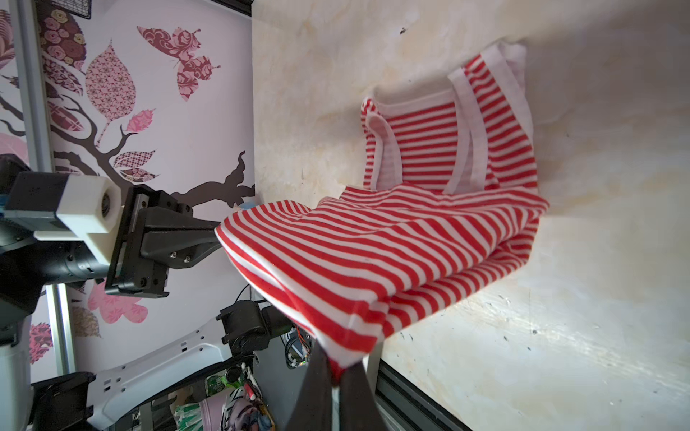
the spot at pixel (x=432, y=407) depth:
28 centimetres
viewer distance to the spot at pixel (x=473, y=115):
23 centimetres
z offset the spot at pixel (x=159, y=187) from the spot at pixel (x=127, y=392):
27 centimetres
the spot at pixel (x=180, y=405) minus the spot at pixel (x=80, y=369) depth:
23 centimetres
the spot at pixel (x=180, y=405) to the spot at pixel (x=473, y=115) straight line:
112 centimetres
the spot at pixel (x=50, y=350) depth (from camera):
54 centimetres
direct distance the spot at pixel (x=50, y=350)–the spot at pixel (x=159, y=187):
40 centimetres
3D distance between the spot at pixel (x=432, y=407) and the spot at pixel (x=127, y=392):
45 centimetres
